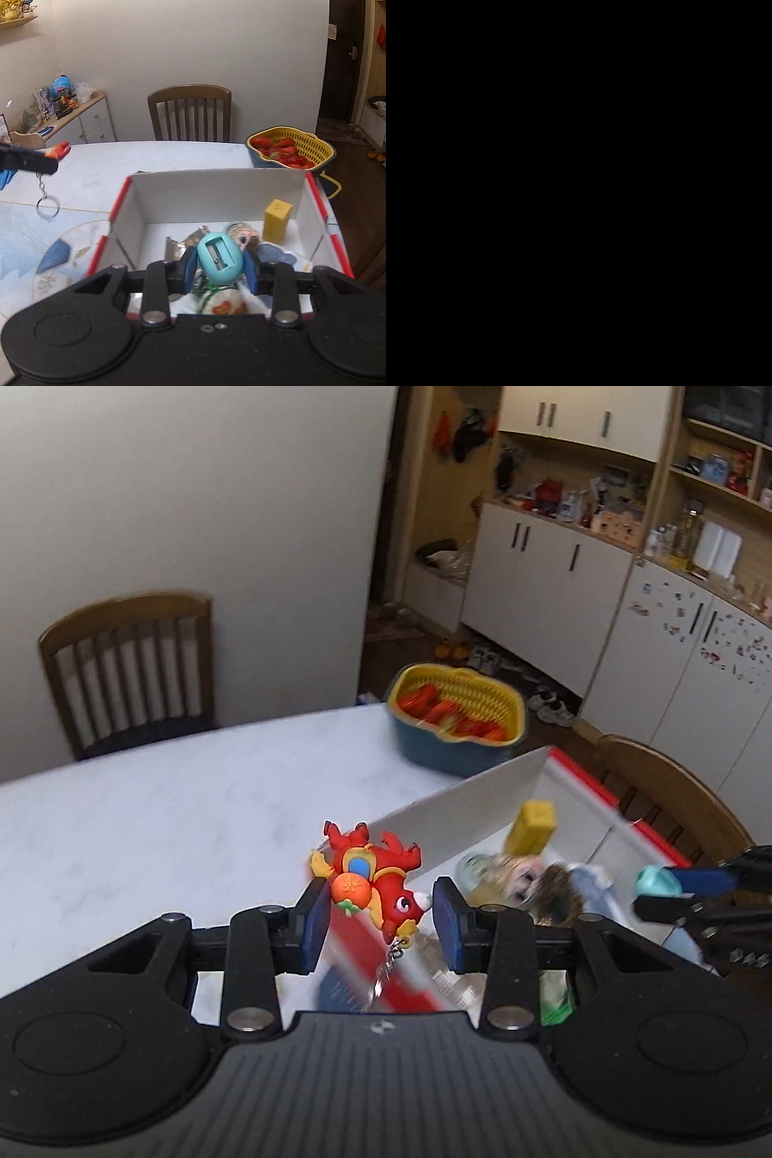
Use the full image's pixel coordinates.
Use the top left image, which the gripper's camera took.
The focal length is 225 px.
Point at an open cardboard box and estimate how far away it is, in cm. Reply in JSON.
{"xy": [217, 186], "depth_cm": 34.8}
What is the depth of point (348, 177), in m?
1.762
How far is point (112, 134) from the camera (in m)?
1.320
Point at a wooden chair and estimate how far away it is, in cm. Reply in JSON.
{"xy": [190, 112], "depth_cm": 120.0}
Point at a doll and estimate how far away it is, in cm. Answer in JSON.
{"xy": [241, 235], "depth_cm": 30.8}
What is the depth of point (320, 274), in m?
0.083
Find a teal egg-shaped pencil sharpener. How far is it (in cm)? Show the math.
Position in the image: (220, 258)
Opposite edges: (203, 236), (236, 281)
Span in the image = √((236 - 203)² + (281 - 236)²) = 56 px
Real span ≈ 3.5 cm
Distance from the camera = focal length · real span / span in the image = 225 · 3.5 / 56 = 14.1 cm
